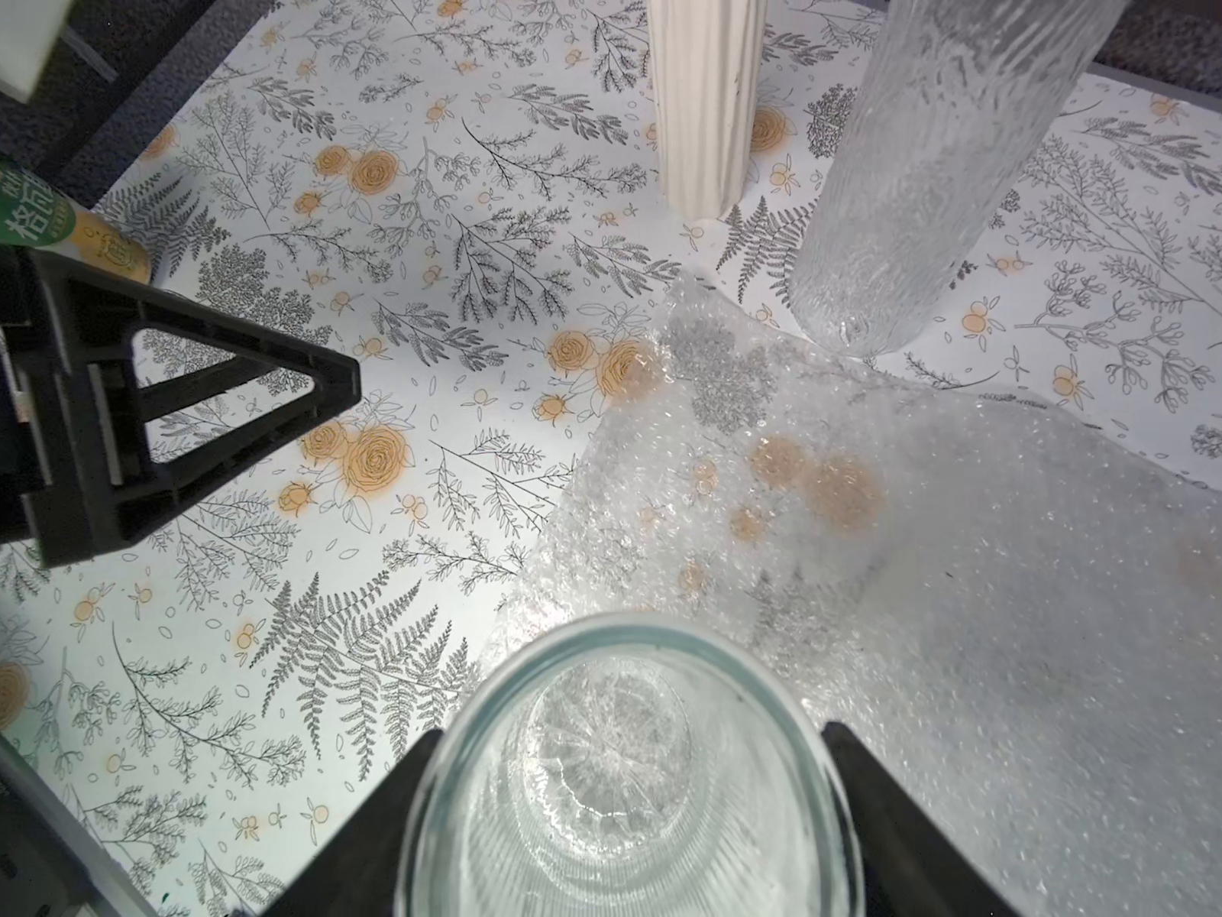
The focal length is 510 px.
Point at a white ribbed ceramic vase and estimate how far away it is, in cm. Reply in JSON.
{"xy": [706, 33], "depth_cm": 24.4}
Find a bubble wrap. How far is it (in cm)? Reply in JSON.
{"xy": [1067, 628], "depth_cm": 25.5}
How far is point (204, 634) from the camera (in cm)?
31.0
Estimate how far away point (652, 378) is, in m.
0.321
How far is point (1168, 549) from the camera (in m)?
0.258
